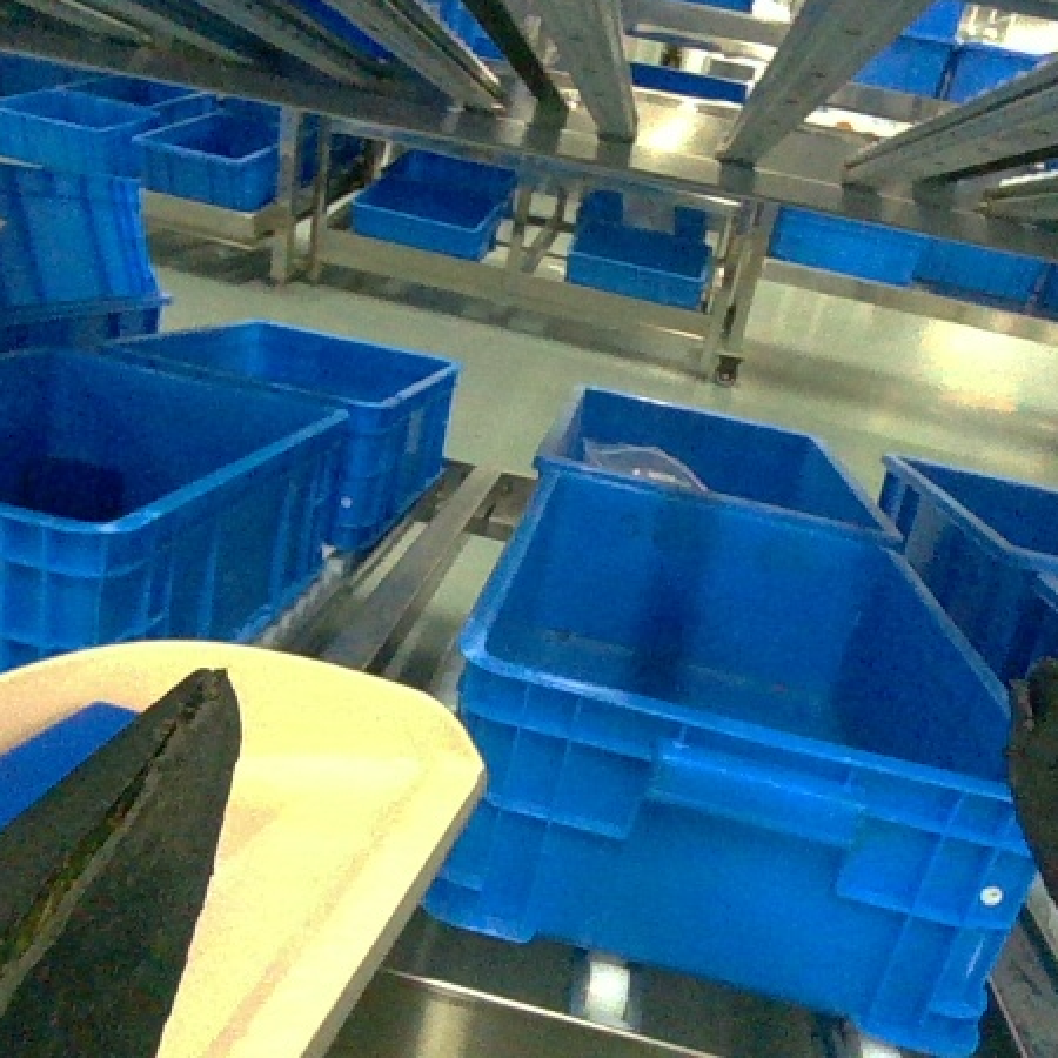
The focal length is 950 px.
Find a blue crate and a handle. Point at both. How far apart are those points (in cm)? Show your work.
Blue crate: pixel (739, 734), depth ≈ 46.1 cm
Handle: pixel (739, 788), depth ≈ 45.7 cm
Offset across the image ≈ 2.5 cm
Depth offset = 46.1 - 45.7 = 0.4 cm
Straight-line distance = √(offset across the image² + depth offset²) = √(2.5² + 0.4²) = 2.5 cm
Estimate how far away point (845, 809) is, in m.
0.45
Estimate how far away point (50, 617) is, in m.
0.55
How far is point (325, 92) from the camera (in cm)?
115.1
